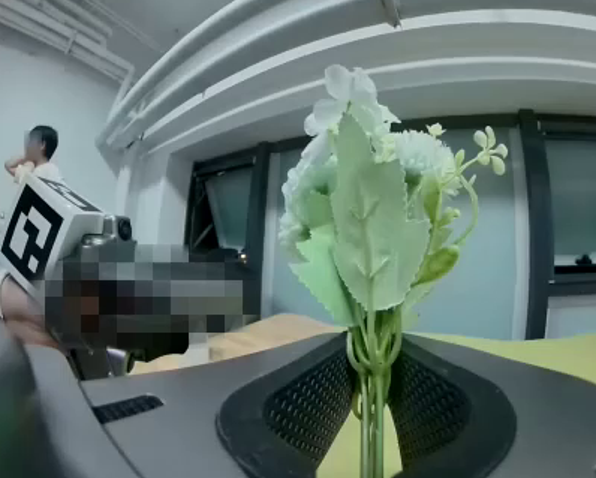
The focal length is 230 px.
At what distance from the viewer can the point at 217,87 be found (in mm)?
1277

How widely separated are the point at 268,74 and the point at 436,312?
155.9 cm

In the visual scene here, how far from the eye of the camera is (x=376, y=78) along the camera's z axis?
0.848 m

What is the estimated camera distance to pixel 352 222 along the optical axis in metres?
0.080

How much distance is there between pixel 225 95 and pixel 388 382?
166.0cm

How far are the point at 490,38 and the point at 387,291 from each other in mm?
1214

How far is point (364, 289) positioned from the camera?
8.3 centimetres

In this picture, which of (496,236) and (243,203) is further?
(243,203)

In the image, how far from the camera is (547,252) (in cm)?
58.7

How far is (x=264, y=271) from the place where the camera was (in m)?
1.598

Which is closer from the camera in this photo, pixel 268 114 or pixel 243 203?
pixel 268 114

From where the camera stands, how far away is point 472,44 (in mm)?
573

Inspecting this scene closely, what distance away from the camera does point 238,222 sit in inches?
76.36

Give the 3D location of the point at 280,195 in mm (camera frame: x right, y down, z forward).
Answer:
(-121, -289, 1544)

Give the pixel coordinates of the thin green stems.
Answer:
(370, 435)

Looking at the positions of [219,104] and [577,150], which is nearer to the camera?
[577,150]

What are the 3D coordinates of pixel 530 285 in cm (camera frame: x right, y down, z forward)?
(99.3, 24.2, 64.7)

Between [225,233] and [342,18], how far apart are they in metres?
1.784

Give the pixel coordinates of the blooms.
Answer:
(313, 186)
